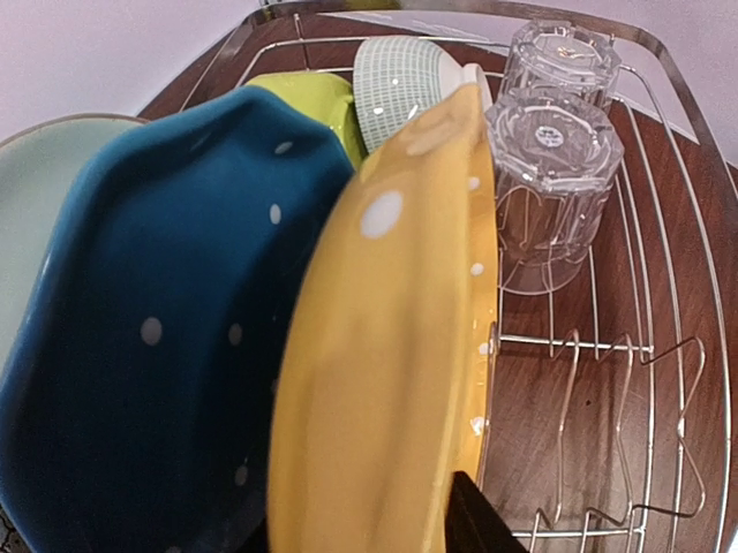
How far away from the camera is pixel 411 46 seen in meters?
0.19

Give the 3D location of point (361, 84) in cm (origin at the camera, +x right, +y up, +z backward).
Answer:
(-0.9, 10.6, -18.2)

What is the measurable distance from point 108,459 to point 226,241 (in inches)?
2.62

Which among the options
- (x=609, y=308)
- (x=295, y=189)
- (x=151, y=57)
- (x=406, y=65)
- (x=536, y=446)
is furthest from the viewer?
(x=151, y=57)

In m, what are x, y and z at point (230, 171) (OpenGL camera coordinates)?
(-0.042, 0.034, -0.102)

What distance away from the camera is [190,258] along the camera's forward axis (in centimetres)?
9.2

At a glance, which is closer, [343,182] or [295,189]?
[295,189]

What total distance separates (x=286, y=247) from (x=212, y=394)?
5.8 cm

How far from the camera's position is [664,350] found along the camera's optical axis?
0.22m

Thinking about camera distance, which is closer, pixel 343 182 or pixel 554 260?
pixel 343 182

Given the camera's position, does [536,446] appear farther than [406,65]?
Yes

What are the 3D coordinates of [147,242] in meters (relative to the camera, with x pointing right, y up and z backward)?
(-0.053, 0.010, -0.077)

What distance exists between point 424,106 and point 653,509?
27.8 centimetres

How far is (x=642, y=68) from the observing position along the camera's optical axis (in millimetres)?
306

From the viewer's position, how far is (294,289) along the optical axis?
5.61 inches

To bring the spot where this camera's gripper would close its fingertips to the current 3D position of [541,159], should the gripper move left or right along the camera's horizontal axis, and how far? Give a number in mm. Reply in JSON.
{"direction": "right", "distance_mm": 69}

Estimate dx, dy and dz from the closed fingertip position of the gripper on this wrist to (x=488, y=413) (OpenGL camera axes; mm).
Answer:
(61, -18, -115)

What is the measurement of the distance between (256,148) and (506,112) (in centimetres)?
11.8

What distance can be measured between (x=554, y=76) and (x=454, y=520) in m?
0.21

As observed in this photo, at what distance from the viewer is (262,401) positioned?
12.4 centimetres

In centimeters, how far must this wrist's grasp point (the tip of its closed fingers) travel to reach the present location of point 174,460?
5.5

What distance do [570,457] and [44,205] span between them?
28.7cm

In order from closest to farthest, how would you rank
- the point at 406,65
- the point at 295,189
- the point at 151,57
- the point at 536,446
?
the point at 295,189 → the point at 406,65 → the point at 536,446 → the point at 151,57

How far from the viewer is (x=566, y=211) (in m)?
0.16

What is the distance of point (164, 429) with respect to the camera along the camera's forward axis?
0.271 ft

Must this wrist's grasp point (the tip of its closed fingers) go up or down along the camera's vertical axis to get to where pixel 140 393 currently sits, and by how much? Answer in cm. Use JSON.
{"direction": "up", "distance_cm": 2.9}

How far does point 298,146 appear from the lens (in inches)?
5.00
